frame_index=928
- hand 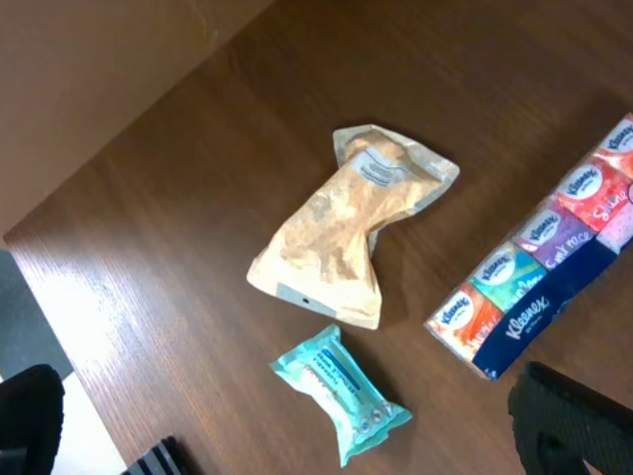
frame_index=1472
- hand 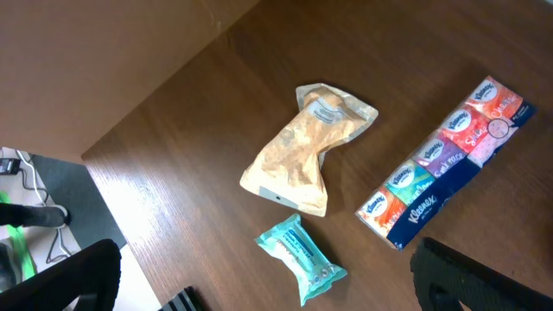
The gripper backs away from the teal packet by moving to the left.
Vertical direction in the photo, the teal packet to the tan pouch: up.
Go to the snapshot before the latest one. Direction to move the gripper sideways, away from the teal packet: left.
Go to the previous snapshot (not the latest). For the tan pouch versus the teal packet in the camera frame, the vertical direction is up.
